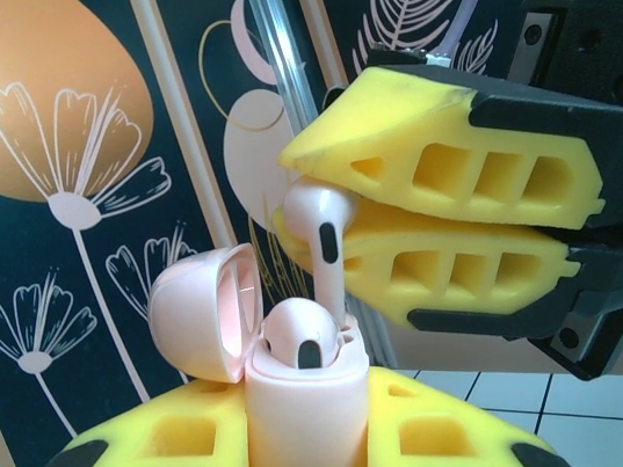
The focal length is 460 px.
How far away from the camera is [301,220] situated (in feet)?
0.29

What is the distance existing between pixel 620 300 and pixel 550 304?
20mm

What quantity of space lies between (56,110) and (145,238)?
0.17 m

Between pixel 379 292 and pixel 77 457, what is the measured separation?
6.5cm

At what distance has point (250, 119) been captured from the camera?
29.13 inches

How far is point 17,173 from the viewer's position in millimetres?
457

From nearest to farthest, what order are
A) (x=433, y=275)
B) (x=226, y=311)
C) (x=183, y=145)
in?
(x=226, y=311) → (x=433, y=275) → (x=183, y=145)

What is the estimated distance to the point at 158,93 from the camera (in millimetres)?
609

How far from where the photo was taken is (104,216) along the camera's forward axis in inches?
20.59

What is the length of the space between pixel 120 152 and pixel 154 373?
0.27 metres

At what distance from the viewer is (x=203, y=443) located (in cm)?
7.2

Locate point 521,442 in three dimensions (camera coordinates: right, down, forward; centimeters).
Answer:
(3.0, 2.9, 6.5)

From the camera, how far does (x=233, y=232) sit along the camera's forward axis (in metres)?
0.67

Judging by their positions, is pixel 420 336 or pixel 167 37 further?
pixel 420 336

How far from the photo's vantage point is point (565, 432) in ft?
1.72

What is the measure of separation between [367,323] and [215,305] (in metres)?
0.82

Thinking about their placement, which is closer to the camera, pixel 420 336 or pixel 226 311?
pixel 226 311

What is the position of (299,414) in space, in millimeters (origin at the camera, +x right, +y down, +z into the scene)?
(-2, 26, 67)

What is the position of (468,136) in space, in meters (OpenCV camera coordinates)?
(0.030, -0.019, 0.087)

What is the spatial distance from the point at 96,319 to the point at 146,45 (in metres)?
0.36

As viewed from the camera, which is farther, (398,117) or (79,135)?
(79,135)

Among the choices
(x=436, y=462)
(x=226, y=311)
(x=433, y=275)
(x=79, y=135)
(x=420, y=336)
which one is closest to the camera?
(x=436, y=462)

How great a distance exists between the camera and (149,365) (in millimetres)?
536
